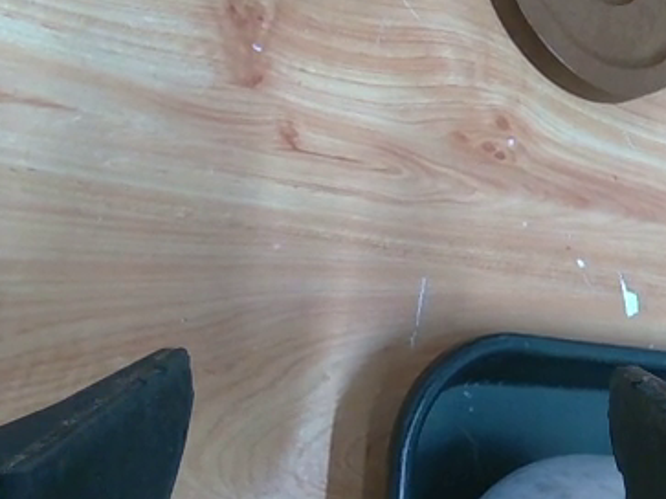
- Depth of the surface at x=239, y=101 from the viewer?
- I'd say 206 mm.
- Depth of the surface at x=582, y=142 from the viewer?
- I'd say 259 mm.
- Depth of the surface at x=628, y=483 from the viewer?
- I'd say 128 mm.
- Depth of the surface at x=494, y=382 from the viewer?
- I'd say 230 mm.
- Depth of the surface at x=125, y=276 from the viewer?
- I'd say 189 mm.
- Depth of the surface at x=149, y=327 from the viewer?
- I'd say 190 mm.
